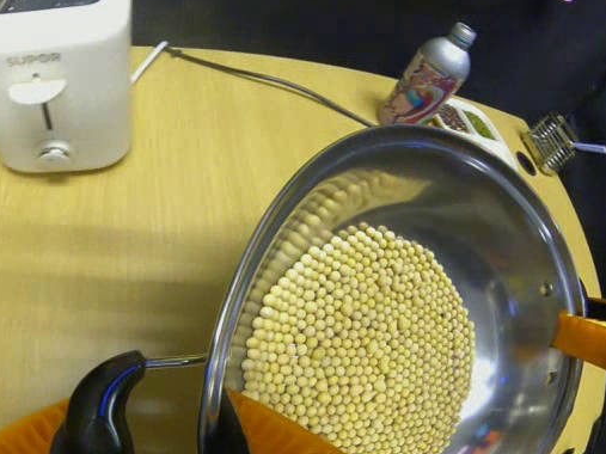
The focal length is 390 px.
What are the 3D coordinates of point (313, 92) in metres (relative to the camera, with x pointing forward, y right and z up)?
(0.323, 0.017, 0.133)

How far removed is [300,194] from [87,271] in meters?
0.12

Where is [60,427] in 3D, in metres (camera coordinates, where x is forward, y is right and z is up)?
(0.089, -0.072, -0.075)

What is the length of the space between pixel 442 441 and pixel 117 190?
26.9 cm

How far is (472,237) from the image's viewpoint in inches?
8.85

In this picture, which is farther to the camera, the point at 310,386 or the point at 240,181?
the point at 240,181

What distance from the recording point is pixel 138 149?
0.23 meters

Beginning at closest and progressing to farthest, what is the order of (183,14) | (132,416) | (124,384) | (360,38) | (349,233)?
(124,384), (132,416), (349,233), (183,14), (360,38)

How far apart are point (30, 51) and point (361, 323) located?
0.23m

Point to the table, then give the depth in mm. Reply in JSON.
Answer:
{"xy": [22, 282], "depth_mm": 156}

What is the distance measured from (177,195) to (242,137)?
7.6 centimetres

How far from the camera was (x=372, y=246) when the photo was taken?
8.51 inches

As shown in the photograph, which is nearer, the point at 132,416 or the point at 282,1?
the point at 132,416

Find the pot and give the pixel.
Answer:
[518, 282]

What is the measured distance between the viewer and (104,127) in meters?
0.19

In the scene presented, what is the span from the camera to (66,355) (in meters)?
0.15

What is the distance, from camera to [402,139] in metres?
0.17

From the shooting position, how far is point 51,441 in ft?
0.26

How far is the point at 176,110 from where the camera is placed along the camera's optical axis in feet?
0.84
